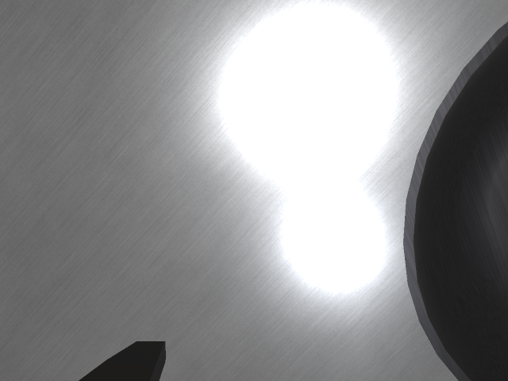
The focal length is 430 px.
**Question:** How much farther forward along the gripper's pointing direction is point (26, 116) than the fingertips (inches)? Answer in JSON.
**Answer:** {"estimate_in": 1.8}

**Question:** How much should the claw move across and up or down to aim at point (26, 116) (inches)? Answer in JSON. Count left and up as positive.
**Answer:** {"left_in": 4.3, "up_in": 2.5}

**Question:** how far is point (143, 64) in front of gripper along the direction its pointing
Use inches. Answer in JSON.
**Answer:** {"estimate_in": 1.9}

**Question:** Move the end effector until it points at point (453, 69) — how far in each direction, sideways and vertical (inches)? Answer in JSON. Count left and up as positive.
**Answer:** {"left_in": -1.7, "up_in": 3.1}

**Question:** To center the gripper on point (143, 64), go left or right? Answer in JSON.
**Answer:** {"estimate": "left"}

